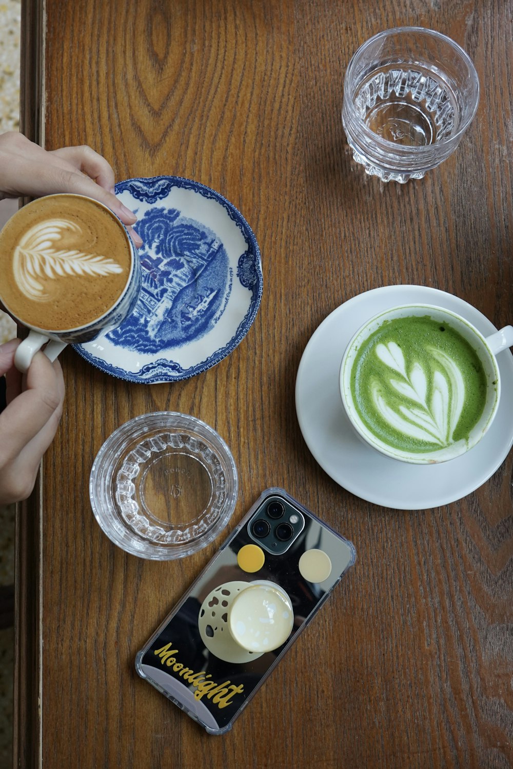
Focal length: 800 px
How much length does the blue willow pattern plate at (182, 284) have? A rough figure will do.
Around 13 centimetres.

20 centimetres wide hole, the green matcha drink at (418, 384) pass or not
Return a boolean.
True

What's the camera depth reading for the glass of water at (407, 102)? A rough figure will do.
Around 54 centimetres.

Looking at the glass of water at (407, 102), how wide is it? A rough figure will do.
Around 9 centimetres.

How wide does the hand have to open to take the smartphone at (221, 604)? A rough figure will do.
Around 8 centimetres.

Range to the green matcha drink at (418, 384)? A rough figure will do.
Around 49 centimetres.

